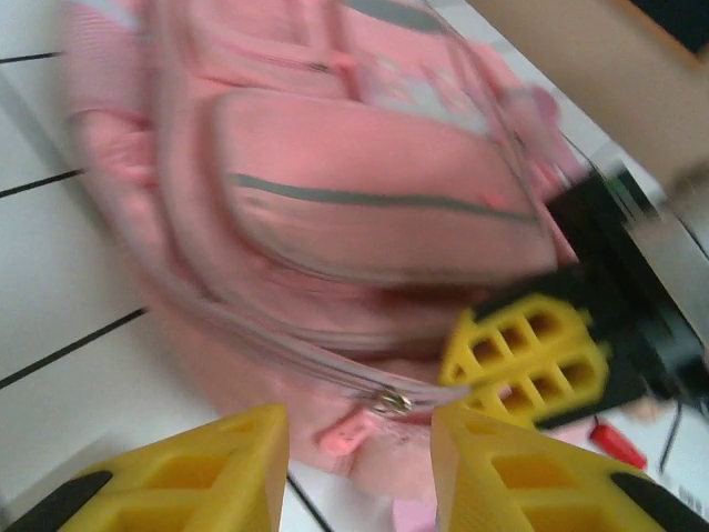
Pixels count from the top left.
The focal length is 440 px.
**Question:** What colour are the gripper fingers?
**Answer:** Yellow and black

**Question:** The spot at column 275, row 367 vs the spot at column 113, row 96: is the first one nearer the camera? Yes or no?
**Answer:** yes

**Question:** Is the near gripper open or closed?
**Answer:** The near gripper is open.

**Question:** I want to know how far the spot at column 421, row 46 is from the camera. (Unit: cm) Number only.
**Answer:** 39.1

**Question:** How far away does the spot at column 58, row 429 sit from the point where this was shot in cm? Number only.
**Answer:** 19.6

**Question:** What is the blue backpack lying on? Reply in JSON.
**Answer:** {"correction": "The backpack is pink, not blue.", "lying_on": "white tiled floor"}

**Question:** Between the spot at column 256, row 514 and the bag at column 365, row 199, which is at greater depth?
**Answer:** bag at column 365, row 199

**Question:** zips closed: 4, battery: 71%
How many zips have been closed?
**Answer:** 4 zips

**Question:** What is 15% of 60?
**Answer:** 15% of 60 is 9.

